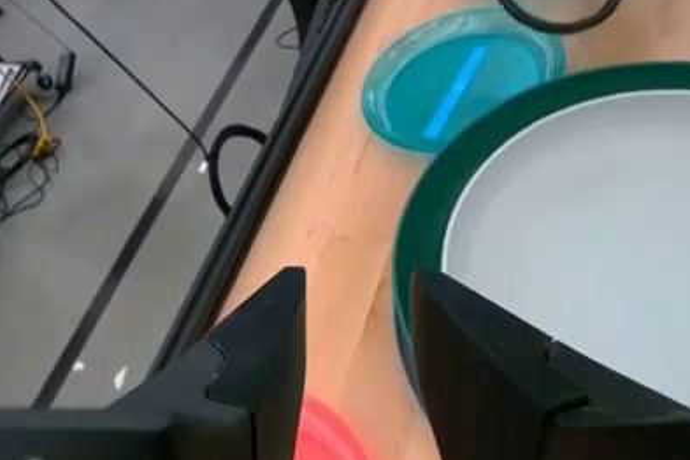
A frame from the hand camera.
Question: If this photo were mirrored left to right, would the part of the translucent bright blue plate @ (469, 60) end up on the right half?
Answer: No

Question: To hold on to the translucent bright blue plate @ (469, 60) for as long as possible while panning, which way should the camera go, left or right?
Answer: Right

